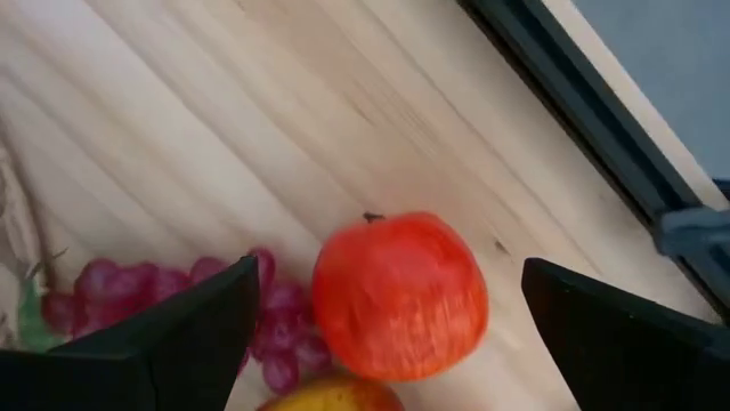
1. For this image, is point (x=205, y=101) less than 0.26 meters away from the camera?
Yes.
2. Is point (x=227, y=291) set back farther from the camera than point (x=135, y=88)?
No.
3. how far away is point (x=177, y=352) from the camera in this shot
Its depth is about 0.064 meters.
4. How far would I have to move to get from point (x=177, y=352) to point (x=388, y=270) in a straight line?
The distance is about 0.091 meters.
